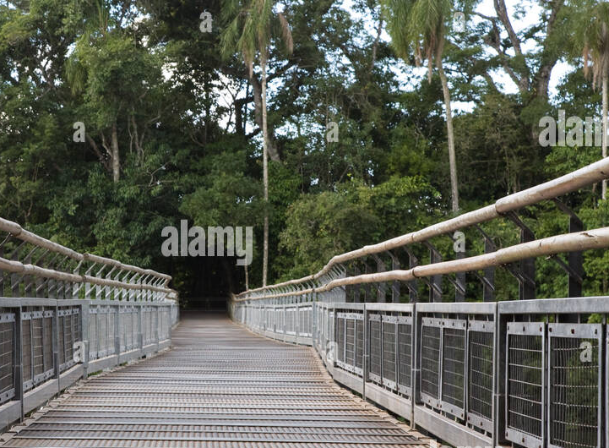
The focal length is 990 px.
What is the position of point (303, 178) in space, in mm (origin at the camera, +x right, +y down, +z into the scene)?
(-52, -1846, 41090)

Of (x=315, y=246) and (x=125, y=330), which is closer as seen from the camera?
(x=125, y=330)

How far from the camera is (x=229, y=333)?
25.6 m

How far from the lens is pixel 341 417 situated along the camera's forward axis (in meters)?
7.28

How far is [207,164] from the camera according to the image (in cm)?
4143

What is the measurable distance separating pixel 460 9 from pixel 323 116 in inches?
269

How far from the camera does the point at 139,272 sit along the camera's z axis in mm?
16246

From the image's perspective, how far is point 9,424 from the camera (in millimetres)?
6125

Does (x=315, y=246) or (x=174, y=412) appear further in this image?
(x=315, y=246)

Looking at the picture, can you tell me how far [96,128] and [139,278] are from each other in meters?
22.0

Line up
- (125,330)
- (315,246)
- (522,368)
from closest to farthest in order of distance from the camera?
(522,368), (125,330), (315,246)

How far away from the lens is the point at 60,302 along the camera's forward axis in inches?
329

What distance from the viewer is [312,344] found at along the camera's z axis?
15995 millimetres

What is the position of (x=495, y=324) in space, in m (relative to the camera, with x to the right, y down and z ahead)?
(0.90, 0.48, 4.78)

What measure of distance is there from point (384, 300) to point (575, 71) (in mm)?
32932

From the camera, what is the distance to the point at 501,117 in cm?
3932

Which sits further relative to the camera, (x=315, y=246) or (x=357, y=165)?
(x=357, y=165)

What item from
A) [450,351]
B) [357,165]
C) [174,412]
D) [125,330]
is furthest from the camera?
[357,165]

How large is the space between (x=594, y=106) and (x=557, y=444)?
3504 centimetres

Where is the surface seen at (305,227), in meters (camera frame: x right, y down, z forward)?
(0.02, 0.13, 34.03)

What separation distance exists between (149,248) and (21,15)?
37.0 feet

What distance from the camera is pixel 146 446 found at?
18.3 feet

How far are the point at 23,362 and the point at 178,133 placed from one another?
123 ft
